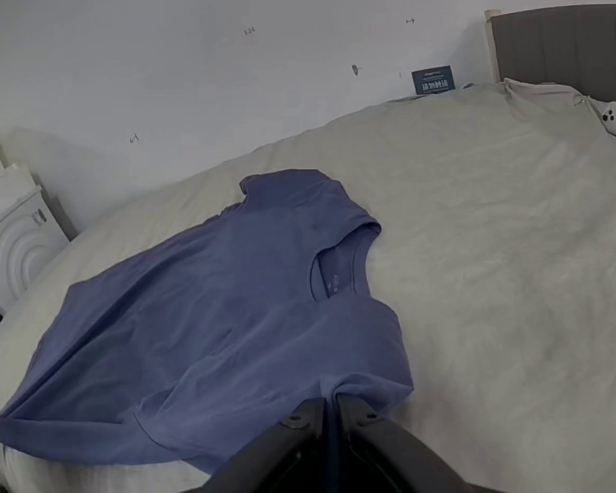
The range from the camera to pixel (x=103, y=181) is 124.5 centimeters.
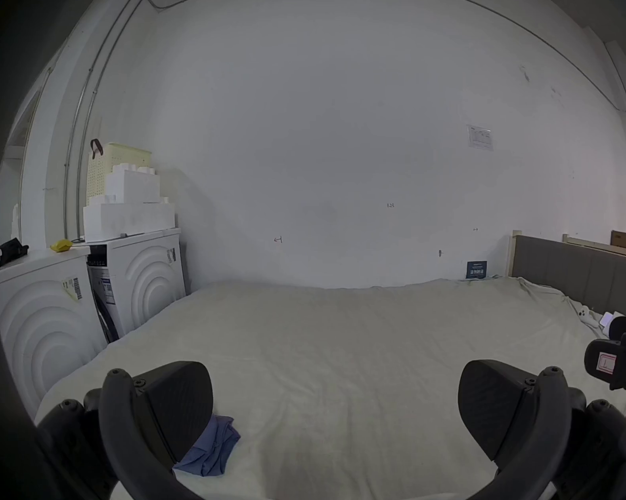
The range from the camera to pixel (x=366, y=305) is 93.8 centimeters.
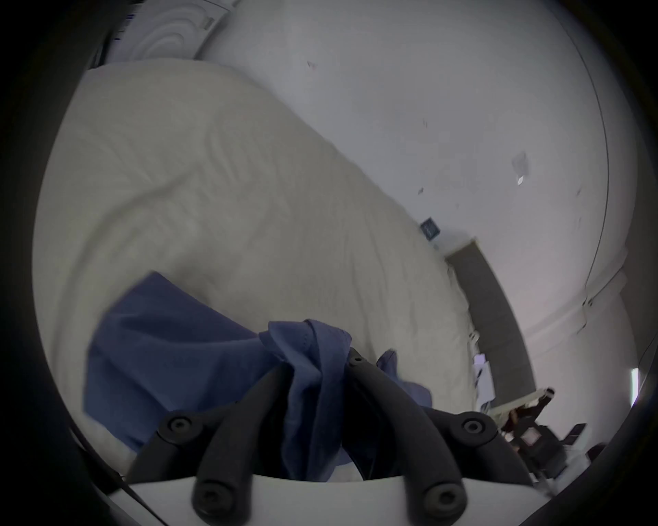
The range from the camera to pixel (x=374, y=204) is 69.0 centimeters.
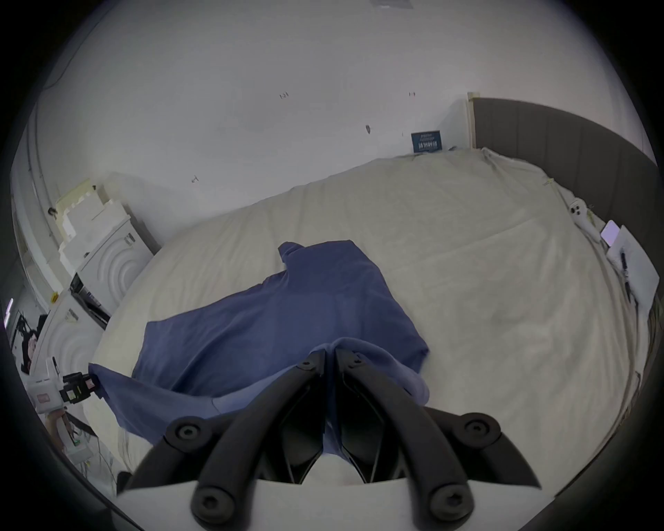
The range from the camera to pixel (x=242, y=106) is 67.3 centimeters.
